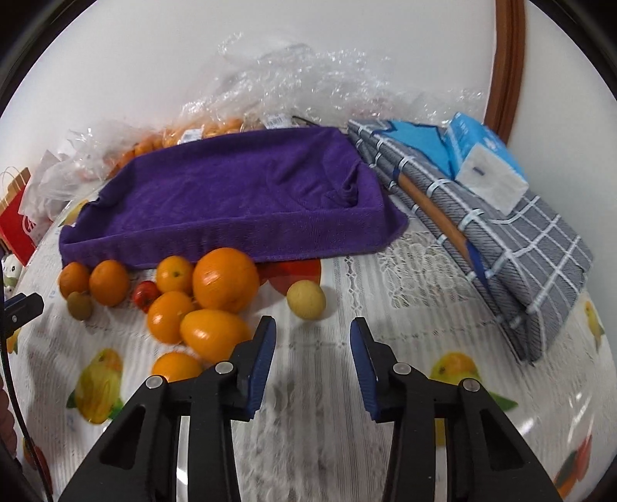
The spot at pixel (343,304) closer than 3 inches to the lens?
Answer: No
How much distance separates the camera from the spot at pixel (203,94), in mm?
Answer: 350
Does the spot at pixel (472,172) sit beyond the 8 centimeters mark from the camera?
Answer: Yes
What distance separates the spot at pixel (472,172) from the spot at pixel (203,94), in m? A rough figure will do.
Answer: 0.48
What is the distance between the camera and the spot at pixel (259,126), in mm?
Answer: 326
